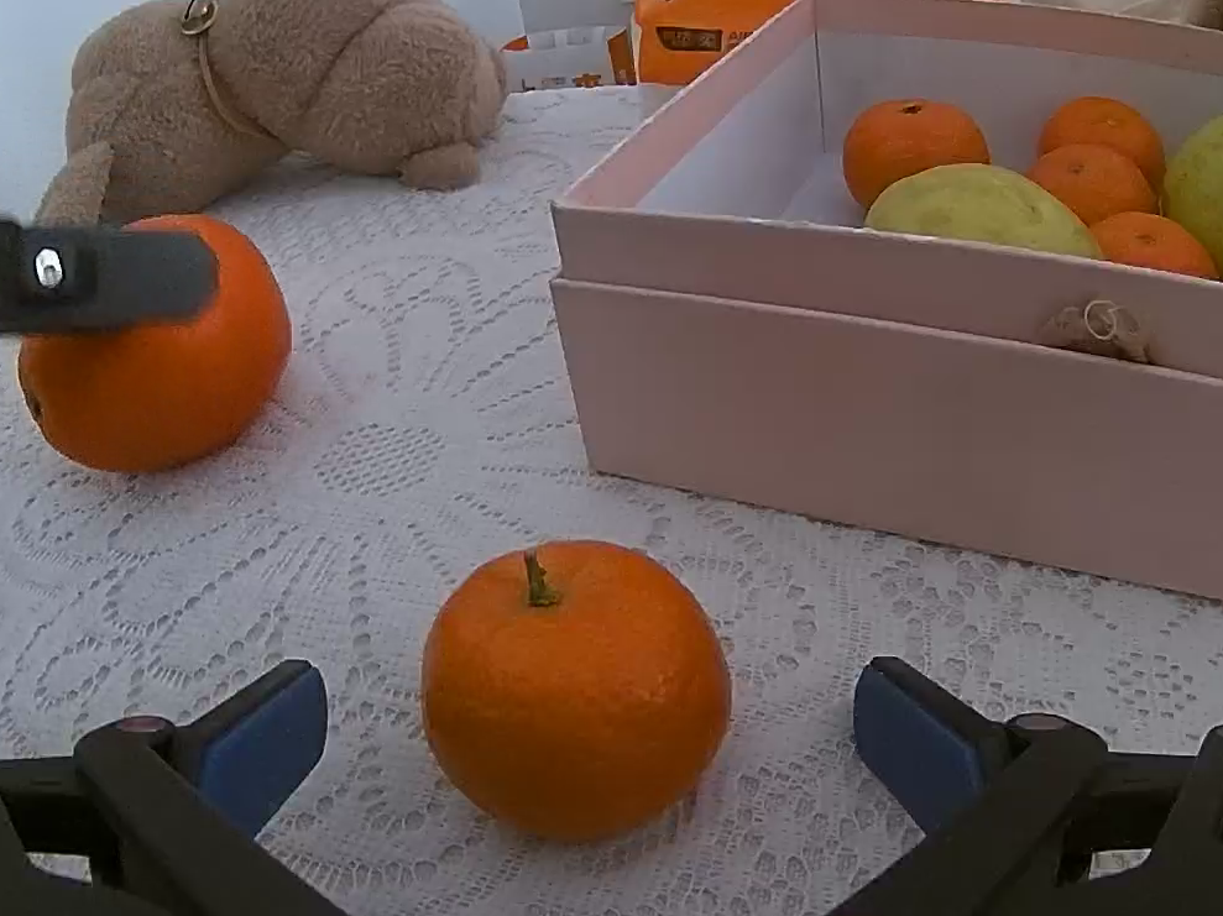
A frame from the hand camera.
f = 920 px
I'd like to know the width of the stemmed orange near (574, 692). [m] 0.047 m
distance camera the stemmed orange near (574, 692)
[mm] 126 mm
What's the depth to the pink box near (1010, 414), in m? 0.155 m
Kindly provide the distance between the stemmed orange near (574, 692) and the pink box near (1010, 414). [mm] 93 mm
